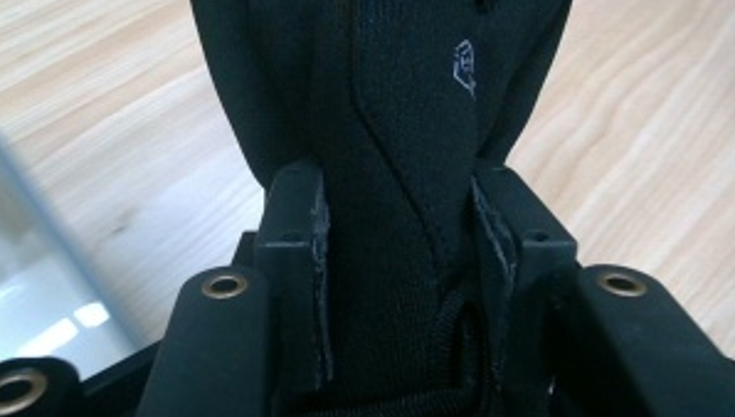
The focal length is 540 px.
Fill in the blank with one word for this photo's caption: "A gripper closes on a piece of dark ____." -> Fabric
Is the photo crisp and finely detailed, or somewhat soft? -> The photo is somewhat soft, with little fine detail in the dark areas.
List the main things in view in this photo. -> Black fabric item, gripper jaws, wood-grain surface
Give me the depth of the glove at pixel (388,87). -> Its depth is about 9.9 centimeters.
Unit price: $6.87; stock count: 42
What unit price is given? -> The unit price given is $6.87.
